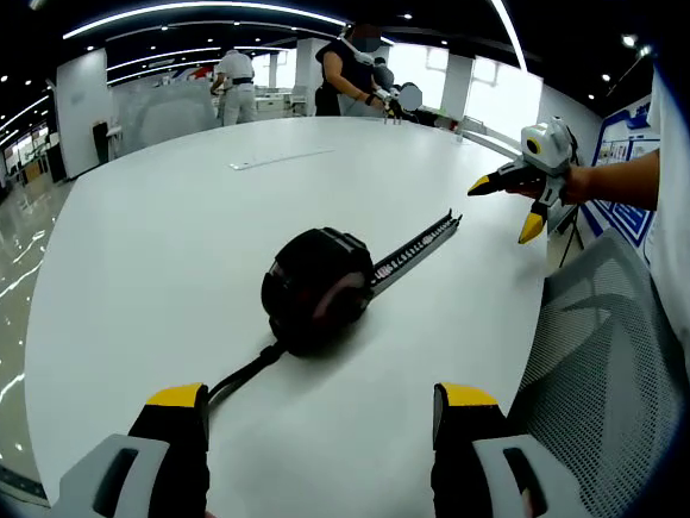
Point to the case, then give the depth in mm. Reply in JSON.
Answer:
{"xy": [317, 286], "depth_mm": 150}

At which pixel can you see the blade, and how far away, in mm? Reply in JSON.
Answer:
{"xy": [414, 251], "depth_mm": 301}

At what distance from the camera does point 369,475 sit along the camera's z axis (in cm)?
11.8

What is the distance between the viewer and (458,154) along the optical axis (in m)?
0.985

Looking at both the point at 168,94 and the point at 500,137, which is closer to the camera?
the point at 168,94

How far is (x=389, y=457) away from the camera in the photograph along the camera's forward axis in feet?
0.423

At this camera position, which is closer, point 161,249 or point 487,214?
point 161,249

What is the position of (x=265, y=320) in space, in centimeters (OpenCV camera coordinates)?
(-6.9, 5.3, 20.7)

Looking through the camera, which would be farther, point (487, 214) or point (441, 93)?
point (441, 93)

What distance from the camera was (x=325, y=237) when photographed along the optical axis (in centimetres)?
16.3

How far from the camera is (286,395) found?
157 millimetres

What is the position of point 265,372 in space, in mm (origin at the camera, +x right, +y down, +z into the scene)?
(-59, 85, 169)

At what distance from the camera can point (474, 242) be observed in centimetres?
36.5

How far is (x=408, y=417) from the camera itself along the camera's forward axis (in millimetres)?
155

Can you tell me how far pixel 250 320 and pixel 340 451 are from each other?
131 mm

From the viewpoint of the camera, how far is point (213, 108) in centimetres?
86.8

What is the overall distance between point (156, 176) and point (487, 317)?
2.225ft

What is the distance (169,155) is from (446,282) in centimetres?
78.9
